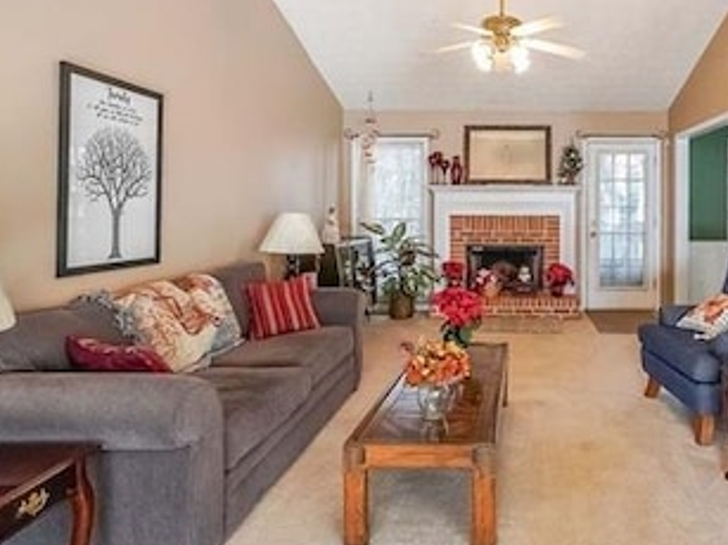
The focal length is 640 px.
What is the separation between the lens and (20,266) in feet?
10.5

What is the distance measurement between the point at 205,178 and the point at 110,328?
5.11ft

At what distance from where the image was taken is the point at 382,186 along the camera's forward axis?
769 centimetres

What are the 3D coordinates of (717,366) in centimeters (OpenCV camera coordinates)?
(187, 51, 307)

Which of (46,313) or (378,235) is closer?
(46,313)

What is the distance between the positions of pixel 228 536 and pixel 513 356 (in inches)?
123

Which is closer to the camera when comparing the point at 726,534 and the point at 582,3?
the point at 726,534

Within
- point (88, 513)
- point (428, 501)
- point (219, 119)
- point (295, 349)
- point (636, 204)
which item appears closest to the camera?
point (88, 513)

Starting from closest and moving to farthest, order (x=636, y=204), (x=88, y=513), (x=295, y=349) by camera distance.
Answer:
1. (x=88, y=513)
2. (x=295, y=349)
3. (x=636, y=204)

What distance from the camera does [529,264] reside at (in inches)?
291

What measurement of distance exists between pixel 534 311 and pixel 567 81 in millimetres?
2567

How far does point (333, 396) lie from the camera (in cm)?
396

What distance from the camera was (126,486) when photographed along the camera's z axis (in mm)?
2466

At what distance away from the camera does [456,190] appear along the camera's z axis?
730 centimetres

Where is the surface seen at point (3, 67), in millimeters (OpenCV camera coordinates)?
(-1419, -859, 2996)

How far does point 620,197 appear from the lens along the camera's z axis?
7.07 m

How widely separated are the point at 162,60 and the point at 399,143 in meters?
3.91

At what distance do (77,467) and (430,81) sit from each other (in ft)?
18.0

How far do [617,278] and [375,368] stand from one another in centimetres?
362

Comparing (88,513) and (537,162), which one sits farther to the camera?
(537,162)

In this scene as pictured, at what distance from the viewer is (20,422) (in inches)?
93.9

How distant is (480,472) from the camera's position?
238 centimetres

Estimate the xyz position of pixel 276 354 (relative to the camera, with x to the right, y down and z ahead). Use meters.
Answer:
(-0.42, 0.43, 3.67)
